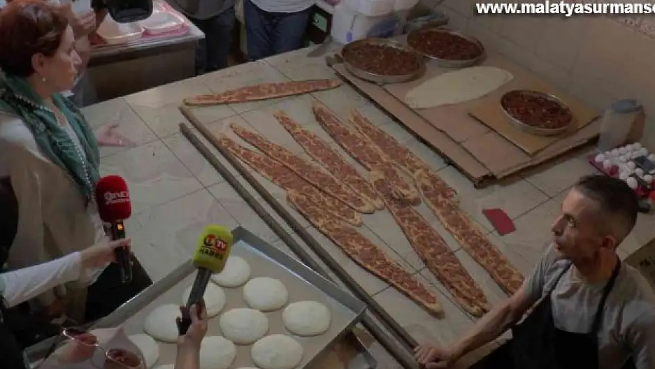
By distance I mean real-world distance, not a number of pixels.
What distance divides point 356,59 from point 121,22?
140 centimetres

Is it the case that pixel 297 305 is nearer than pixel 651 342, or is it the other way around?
pixel 651 342

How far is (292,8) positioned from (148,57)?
102 cm

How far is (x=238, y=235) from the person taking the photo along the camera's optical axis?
7.47ft

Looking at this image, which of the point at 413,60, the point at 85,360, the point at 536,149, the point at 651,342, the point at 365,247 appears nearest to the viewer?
the point at 85,360

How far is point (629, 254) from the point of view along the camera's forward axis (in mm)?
2604

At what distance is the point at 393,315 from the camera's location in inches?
88.5

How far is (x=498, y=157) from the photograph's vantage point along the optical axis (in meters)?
3.01

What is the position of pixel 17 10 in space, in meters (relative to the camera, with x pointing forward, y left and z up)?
(1.75, 0.95, 0.53)

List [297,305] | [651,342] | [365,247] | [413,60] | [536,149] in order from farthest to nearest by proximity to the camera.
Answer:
[413,60] > [536,149] > [365,247] > [297,305] > [651,342]

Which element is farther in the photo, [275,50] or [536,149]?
[275,50]

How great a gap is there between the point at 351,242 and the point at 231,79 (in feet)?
4.89

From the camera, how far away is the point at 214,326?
6.63ft

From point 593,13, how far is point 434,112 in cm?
110

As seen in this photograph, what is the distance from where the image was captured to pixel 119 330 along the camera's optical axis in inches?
53.0

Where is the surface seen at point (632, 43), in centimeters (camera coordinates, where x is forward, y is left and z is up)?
(321, -169, 78)

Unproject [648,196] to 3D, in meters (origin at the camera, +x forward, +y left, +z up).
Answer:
(2.89, -1.61, -0.06)

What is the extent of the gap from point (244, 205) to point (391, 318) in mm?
875

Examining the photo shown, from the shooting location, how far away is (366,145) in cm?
310

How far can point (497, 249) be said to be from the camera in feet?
8.45

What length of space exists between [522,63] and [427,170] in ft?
4.48

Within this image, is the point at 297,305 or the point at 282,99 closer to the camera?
the point at 297,305

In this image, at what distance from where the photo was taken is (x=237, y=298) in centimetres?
213
